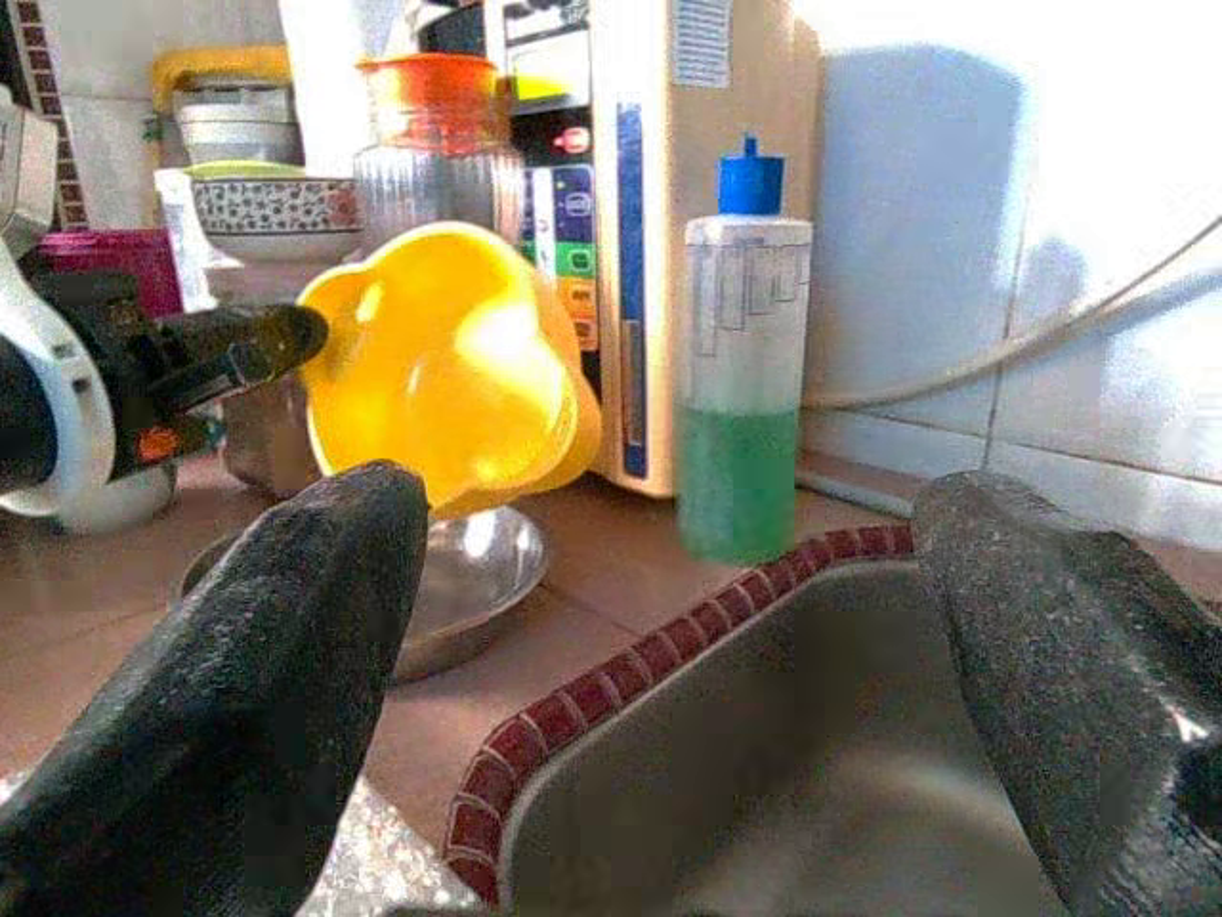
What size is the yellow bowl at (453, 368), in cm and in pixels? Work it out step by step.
Physical size ≈ 11.4 cm
Endpoints: (310, 414), (574, 330)
Apparent size = √((574 − 310)² + (414 − 330)²) = 277 px
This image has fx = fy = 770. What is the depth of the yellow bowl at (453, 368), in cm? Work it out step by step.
Distance = focal length × physical size / apparent size = 770 × 11.4 / 277 = 31.7 cm
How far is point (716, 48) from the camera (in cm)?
38.1
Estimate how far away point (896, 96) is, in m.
0.47
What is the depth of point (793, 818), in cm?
41.6
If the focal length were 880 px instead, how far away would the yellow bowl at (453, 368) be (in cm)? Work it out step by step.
Distance = focal length × physical size / apparent size = 880 × 11.4 / 277 = 36.2 cm
